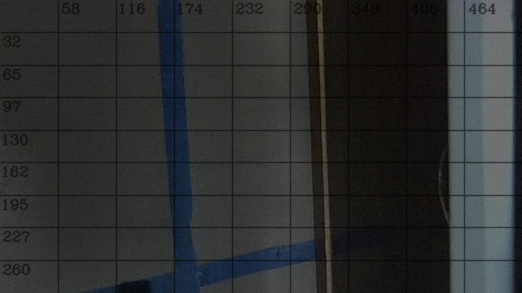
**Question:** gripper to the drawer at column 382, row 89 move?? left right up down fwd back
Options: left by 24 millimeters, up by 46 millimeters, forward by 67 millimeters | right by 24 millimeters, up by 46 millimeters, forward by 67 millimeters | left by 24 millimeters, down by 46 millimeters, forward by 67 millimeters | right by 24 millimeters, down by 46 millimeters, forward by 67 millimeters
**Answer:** right by 24 millimeters, up by 46 millimeters, forward by 67 millimeters

